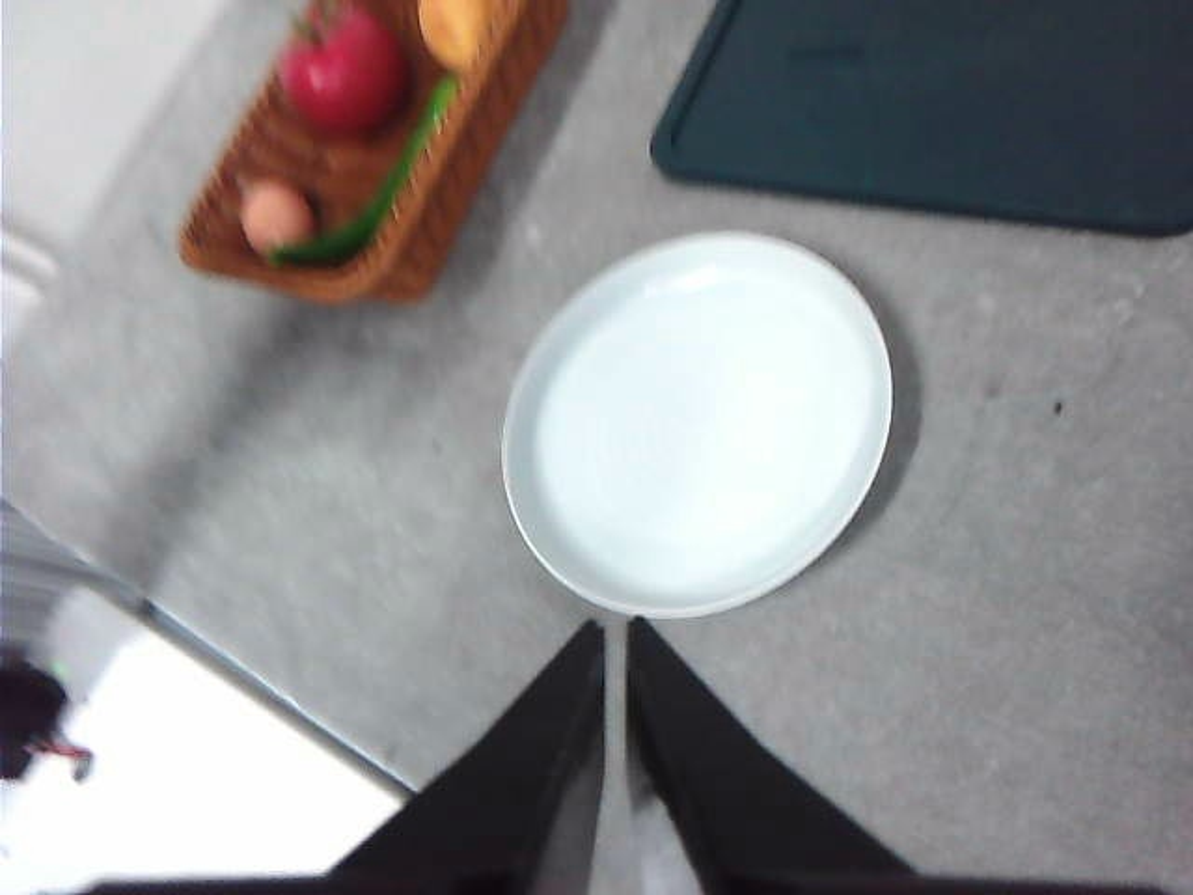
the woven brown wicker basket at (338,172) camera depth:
57.1cm
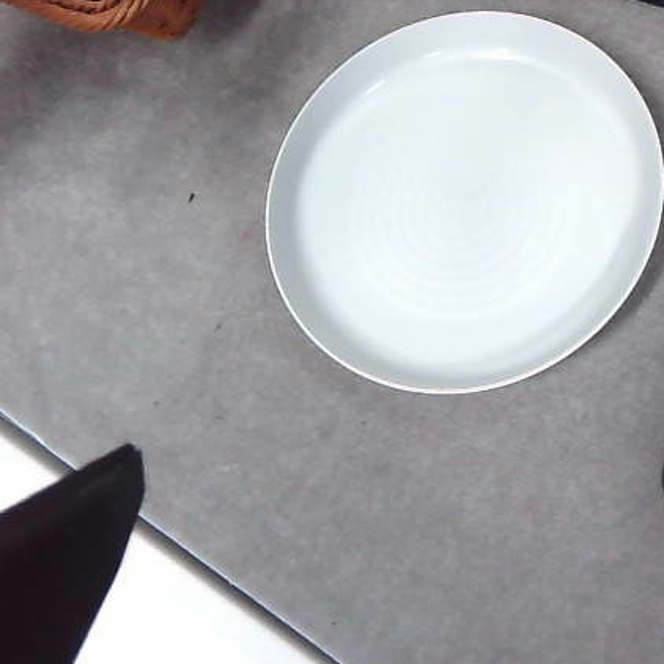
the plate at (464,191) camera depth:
33.9cm
